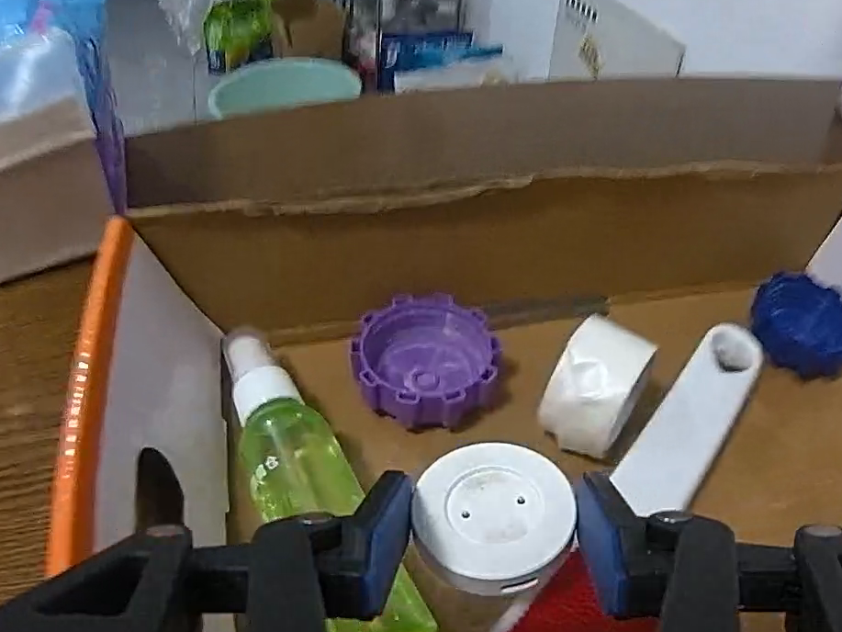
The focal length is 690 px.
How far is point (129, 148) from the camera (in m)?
0.364
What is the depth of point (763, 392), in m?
0.271
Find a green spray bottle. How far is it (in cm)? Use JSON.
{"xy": [293, 463], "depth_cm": 19.5}
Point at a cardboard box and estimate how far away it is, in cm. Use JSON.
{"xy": [639, 197], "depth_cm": 26.5}
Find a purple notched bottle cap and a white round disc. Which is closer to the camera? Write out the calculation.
Purple notched bottle cap: at (425, 355), depth ≈ 24.2 cm
White round disc: at (491, 509), depth ≈ 13.1 cm
Compare the depths: 13.1 < 24.2
Answer: white round disc
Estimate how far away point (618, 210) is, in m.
0.267
